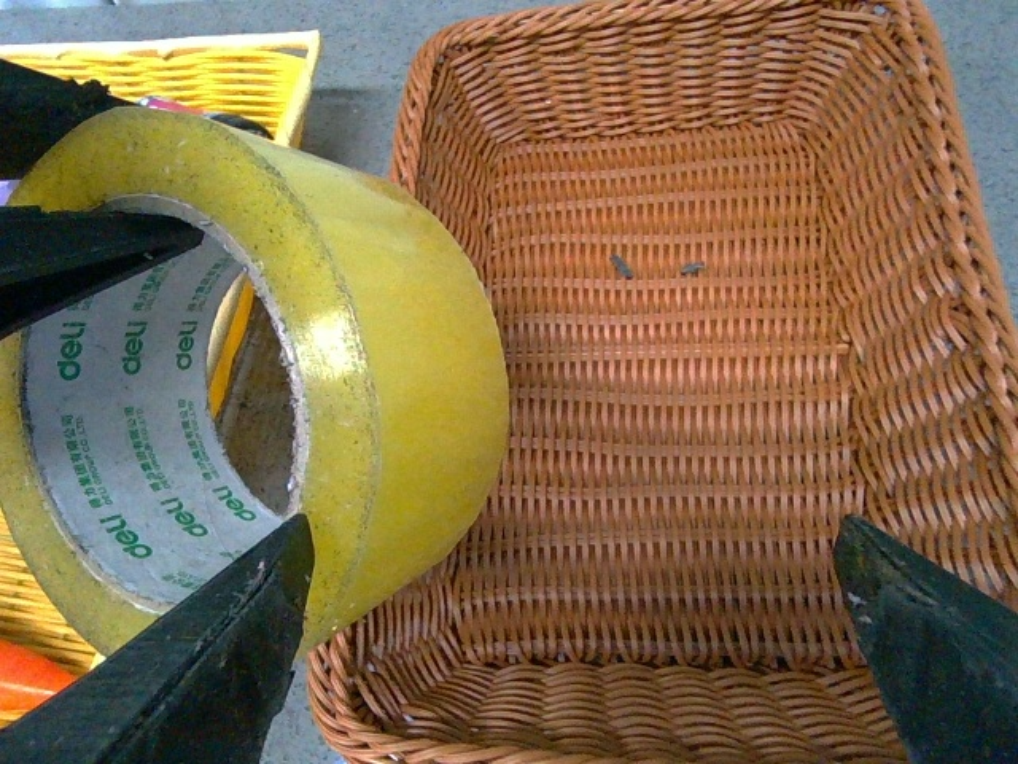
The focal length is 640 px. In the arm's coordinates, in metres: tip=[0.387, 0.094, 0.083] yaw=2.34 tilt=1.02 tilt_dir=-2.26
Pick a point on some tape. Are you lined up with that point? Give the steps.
Tape: at (129, 505)
Where the gripper would land if lowered vertically: (599, 643)
Offset right in the image ~ -0.104 m
Offset up in the image ~ 0.017 m
Image right, in the arm's axes = (cos(yaw), sin(yaw)) = (cos(2.34), sin(2.34)) = (-0.696, 0.718)
Image up, in the arm's axes = (-sin(yaw), cos(yaw)) = (-0.718, -0.696)
Move = offset right * image right + offset up * image up = -0.104 * (-0.696, 0.718) + 0.017 * (-0.718, -0.696) = (0.060, -0.087) m
Target = tip + move = (0.387, 0.094) + (0.060, -0.087) = (0.447, 0.007) m
Distance to move = sqrt(0.060**2 + (-0.087)**2) = 0.106 m
Lined up (within 0.02 m)? 0.106 >= 0.02, so no
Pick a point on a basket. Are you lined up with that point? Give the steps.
Basket: at (797, 366)
Where the gripper would land if lowered vertically: (599, 643)
Offset right in the image ~ 0.092 m
Offset up in the image ~ 0.112 m
Image right, in the arm's axes = (cos(yaw), sin(yaw)) = (cos(2.34), sin(2.34)) = (-0.696, 0.718)
Image up, in the arm's axes = (-sin(yaw), cos(yaw)) = (-0.718, -0.696)
Move = offset right * image right + offset up * image up = 0.092 * (-0.696, 0.718) + 0.112 * (-0.718, -0.696) = (-0.144, -0.012) m
Target = tip + move = (0.387, 0.094) + (-0.144, -0.012) = (0.243, 0.082) m
Distance to move = sqrt((-0.144)**2 + (-0.012)**2) = 0.144 m
Lined up (within 0.02 m)? 0.144 >= 0.02, so no
